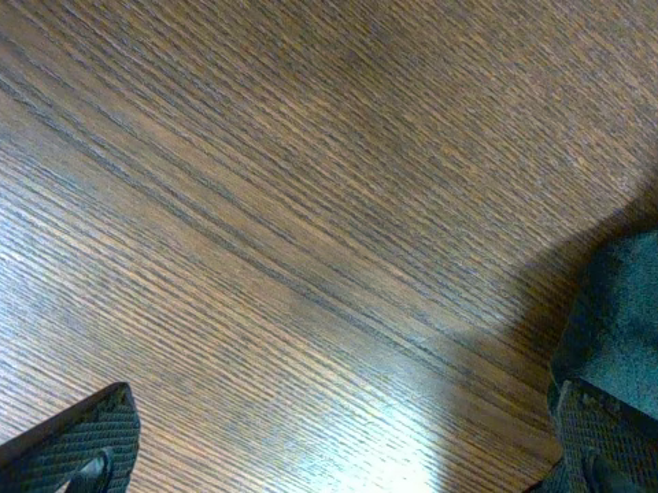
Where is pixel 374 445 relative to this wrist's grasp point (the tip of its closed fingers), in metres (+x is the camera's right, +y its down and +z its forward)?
(0.012, 0.033, 0.052)

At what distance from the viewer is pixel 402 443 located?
0.485 ft

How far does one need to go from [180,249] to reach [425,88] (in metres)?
0.085

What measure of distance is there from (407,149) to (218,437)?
108 millimetres

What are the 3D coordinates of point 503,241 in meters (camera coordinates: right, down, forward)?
(0.055, -0.002, 0.136)

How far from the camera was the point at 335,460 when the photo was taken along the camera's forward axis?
0.147 m

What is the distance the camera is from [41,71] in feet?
0.394

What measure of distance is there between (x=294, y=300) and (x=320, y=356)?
0.020 m

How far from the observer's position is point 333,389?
0.143 metres

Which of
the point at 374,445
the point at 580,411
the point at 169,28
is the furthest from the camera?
the point at 374,445

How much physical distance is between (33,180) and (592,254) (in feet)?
0.550

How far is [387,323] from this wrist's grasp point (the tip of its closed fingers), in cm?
4.8

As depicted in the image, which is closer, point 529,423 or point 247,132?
point 247,132

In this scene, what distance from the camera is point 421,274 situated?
13.7cm

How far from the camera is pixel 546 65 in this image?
12.6 cm

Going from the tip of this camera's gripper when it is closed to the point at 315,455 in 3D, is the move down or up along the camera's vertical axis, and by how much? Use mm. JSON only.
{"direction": "down", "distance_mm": 35}

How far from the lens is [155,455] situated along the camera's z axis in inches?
5.63

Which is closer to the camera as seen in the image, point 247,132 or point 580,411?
point 580,411

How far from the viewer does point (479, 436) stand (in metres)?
0.149

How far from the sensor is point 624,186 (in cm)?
13.5

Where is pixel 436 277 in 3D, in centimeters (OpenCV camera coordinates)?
(3.4, 1.0, 13.7)

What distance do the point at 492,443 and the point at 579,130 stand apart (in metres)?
0.107

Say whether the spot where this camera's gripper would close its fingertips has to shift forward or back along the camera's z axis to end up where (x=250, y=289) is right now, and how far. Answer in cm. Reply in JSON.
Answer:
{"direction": "forward", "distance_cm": 3.9}

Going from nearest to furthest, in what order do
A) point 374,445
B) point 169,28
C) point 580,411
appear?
1. point 580,411
2. point 169,28
3. point 374,445

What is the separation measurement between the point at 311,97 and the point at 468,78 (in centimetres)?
4.5

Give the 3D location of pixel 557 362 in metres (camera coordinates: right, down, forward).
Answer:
(0.076, 0.038, 0.143)

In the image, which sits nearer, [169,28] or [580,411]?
[580,411]
